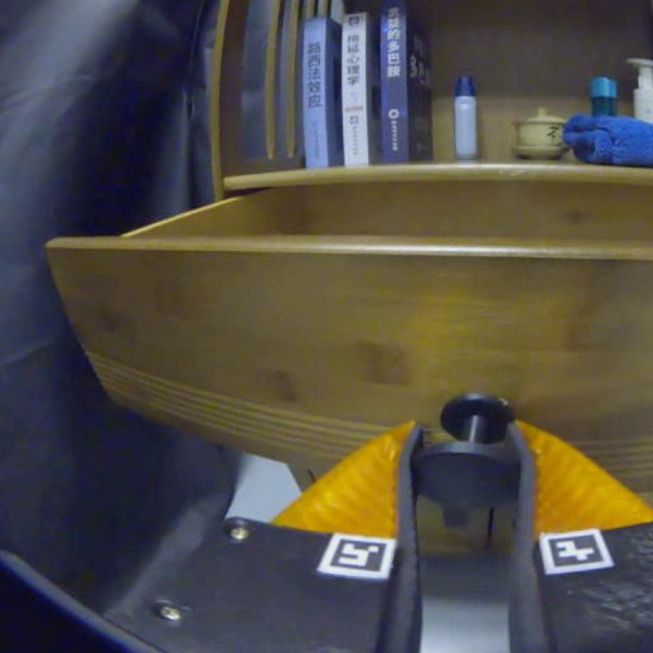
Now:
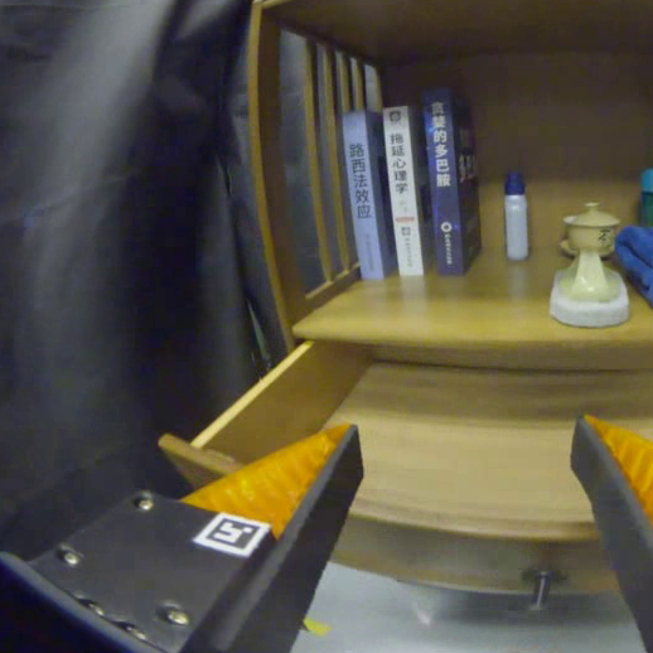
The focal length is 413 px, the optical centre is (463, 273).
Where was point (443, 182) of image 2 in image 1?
[393, 73]
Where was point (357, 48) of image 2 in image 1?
out of view
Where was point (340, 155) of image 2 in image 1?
[300, 52]
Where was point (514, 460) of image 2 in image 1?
hidden
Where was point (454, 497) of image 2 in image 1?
hidden
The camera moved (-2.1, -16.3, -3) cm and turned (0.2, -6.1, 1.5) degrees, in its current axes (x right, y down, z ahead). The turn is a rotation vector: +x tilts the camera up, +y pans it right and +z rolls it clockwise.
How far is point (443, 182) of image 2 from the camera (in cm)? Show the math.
In image 1: (393, 73)
Lens distortion: too large to triangulate
Depth ≈ 51.5 cm
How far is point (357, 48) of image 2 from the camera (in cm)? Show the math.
In image 1: out of view, so can't triangulate
Depth ≈ 47.2 cm
